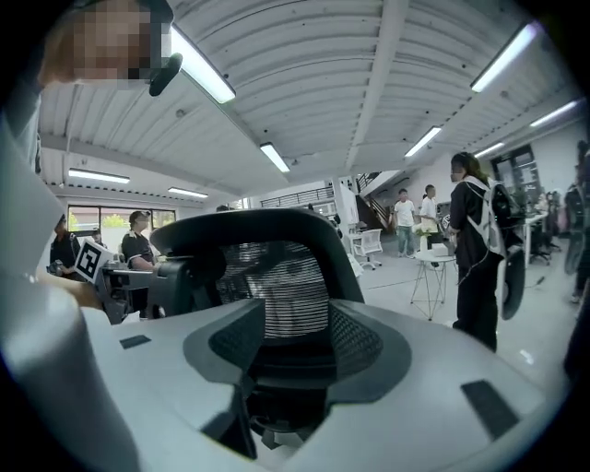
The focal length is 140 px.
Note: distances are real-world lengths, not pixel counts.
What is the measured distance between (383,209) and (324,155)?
392.4 centimetres

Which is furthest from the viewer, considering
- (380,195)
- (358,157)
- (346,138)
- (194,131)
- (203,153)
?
(380,195)

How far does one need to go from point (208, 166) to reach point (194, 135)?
114.6cm

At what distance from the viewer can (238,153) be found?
2.58 metres

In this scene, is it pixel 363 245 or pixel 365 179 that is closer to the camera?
pixel 363 245

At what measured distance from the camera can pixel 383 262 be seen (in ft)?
10.31

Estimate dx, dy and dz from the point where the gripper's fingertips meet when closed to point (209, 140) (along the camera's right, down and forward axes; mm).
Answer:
(-1480, -1661, 1837)

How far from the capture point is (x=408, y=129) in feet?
6.67

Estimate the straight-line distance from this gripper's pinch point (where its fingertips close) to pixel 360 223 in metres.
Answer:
6.28

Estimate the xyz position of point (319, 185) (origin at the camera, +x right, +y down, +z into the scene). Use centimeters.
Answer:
(103.3, -199.6, 569.6)

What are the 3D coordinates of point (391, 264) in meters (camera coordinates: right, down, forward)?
(2.295, 0.751, 2.898)

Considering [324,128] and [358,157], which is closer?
[324,128]

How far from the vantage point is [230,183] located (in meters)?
4.14

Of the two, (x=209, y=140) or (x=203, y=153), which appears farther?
(x=203, y=153)

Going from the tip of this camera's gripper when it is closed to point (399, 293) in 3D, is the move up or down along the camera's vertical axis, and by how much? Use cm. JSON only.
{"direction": "down", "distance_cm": 86.5}

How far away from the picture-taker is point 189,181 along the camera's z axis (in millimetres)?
2876

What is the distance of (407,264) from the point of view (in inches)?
103.98

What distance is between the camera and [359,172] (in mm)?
4008

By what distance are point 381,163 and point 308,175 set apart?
94.96 inches

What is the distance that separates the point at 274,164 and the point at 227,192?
2.16 metres

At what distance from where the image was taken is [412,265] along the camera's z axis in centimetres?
245.0

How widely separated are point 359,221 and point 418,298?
15.557 ft

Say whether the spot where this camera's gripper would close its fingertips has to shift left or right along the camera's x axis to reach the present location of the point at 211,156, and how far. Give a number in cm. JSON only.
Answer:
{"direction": "left", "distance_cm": 171.9}

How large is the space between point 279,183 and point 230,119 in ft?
10.99

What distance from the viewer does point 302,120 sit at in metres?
1.94

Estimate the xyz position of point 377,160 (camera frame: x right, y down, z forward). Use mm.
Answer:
(2540, -2217, 3653)

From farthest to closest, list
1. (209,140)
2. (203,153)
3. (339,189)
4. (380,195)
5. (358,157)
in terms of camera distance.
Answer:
(380,195) → (339,189) → (358,157) → (203,153) → (209,140)
